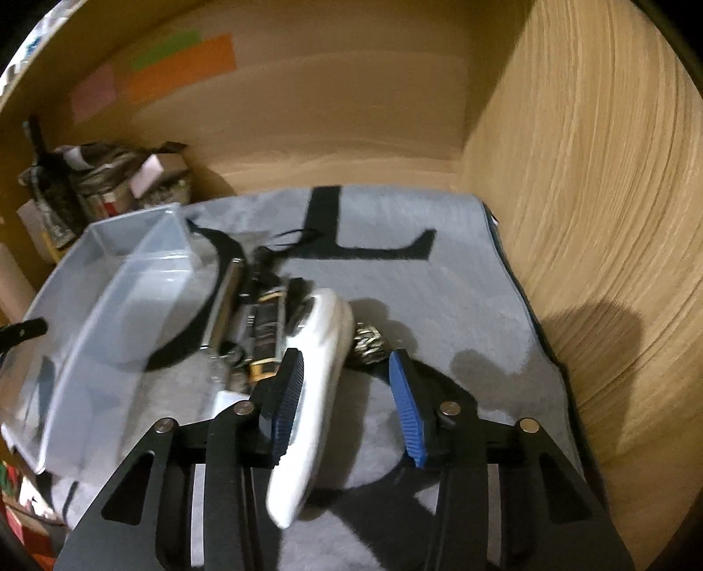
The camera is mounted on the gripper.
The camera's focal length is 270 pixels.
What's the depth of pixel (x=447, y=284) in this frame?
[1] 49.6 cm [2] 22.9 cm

[2]

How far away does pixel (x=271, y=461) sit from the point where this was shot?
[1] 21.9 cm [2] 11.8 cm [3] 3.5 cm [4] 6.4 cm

[4]

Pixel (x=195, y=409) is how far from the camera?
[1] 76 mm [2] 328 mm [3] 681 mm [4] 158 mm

[4]

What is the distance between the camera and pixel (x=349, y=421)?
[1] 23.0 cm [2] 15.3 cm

[2]

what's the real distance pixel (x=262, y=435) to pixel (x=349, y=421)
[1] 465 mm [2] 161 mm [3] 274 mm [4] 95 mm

[4]

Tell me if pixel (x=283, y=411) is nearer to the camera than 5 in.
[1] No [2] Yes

[2]

